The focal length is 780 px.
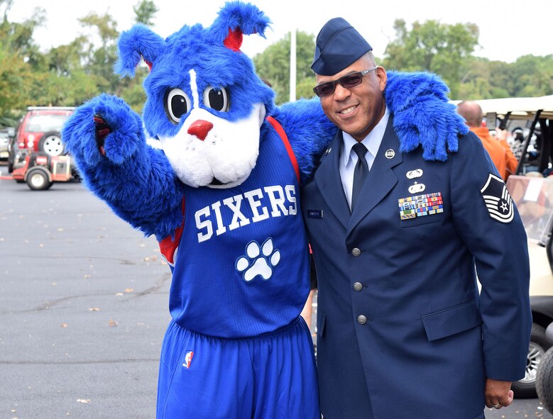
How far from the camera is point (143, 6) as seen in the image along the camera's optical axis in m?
62.2

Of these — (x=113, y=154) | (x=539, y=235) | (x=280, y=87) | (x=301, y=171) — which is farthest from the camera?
(x=280, y=87)

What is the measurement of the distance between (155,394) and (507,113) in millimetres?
5727

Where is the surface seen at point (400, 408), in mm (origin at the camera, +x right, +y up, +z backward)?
(441, -706, -2768)

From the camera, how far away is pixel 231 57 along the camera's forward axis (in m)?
2.93

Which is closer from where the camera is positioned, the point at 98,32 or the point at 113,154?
the point at 113,154

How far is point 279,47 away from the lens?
71.0 metres

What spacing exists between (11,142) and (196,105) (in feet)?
77.3

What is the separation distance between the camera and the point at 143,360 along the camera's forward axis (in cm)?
593

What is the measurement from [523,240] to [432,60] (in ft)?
250

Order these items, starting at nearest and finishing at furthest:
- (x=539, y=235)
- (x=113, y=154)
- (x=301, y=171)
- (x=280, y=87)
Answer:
1. (x=113, y=154)
2. (x=301, y=171)
3. (x=539, y=235)
4. (x=280, y=87)

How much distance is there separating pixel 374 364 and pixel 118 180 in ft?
3.66

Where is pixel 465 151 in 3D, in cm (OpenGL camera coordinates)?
(65, 20, -270)

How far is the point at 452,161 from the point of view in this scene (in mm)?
2699

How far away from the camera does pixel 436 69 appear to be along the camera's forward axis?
7562cm

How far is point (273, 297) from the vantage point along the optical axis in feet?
9.76

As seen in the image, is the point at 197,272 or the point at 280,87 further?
the point at 280,87

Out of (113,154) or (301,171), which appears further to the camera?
(301,171)

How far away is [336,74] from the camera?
282cm

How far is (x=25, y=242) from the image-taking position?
1169 cm

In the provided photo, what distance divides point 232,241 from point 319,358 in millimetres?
581

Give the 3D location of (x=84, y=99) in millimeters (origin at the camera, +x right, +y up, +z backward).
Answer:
(-671, 385, -2729)

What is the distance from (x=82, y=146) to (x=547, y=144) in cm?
785
